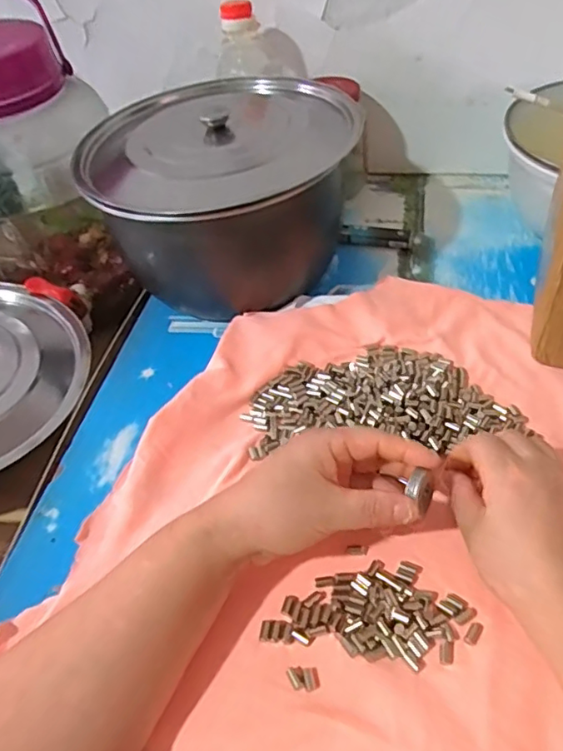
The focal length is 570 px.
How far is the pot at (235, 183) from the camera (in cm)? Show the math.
Opposite edges: (77, 186), (348, 188)
True size: about 24.6 cm
Size in the image = sqrt((348 - 77)^2 + (188 - 186)^2) = 271 px
Distance from the camera = focal length * true size / size in the image = 570 * 24.6 / 271 = 51.7 cm
